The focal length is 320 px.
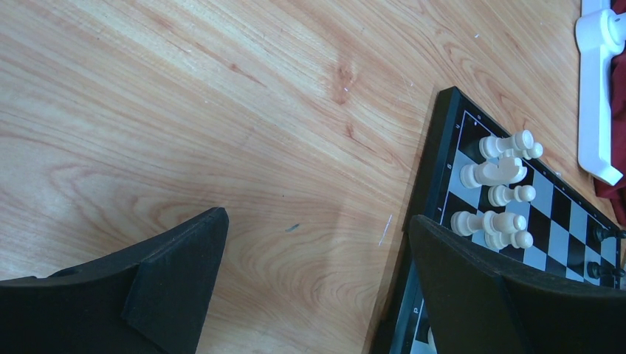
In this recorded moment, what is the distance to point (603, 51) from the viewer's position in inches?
14.15

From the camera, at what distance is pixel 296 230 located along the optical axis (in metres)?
0.17

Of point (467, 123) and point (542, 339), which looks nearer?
point (542, 339)

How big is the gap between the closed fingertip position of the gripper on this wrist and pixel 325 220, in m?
0.03

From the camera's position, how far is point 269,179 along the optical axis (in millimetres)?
168

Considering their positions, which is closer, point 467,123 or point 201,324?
point 201,324

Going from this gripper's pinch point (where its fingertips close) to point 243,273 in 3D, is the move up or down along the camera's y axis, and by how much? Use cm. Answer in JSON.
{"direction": "down", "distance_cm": 2.7}

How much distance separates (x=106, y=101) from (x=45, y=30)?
0.112ft

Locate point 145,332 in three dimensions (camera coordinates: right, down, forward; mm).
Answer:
(-45, 39, 81)

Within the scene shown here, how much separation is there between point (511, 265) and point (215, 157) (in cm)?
12.9

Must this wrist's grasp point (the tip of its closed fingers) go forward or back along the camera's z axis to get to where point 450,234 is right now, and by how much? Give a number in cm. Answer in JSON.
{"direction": "back", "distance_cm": 3.7}

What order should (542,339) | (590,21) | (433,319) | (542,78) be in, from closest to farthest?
(542,339) < (433,319) < (542,78) < (590,21)

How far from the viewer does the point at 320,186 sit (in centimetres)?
18.2

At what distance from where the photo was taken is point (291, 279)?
167 mm

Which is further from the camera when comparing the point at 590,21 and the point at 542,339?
the point at 590,21

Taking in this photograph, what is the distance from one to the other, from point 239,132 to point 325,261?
0.08 metres

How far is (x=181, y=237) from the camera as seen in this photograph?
104mm

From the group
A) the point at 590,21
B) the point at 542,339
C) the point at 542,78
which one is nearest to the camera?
the point at 542,339

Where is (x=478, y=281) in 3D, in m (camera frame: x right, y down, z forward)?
(0.042, 0.027, 0.084)

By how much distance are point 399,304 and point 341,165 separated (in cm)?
8.8

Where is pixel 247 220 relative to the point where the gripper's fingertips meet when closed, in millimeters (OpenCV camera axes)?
(-35, 1, 10)

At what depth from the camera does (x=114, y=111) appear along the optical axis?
13.6 cm

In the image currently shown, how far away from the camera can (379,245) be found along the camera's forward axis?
198mm

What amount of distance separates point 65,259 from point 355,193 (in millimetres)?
142

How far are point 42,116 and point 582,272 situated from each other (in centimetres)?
39.9

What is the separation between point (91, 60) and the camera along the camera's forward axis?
5.28 inches

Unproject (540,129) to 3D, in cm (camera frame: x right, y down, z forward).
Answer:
(22.1, -5.1, 31.3)
